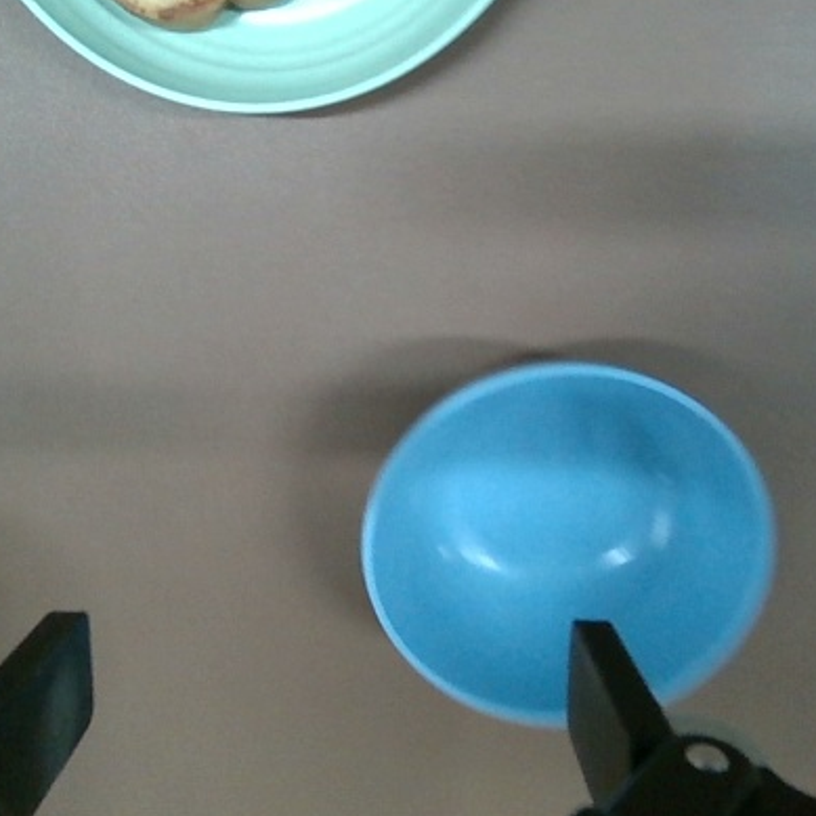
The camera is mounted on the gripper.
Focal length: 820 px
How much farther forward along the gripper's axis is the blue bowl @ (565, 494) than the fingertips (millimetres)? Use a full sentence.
The approach-axis offset between the TCP and the blue bowl @ (565, 494) is 156 mm.

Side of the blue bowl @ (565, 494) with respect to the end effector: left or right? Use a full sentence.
Compared with the jaws, the blue bowl @ (565, 494) is off to the right.

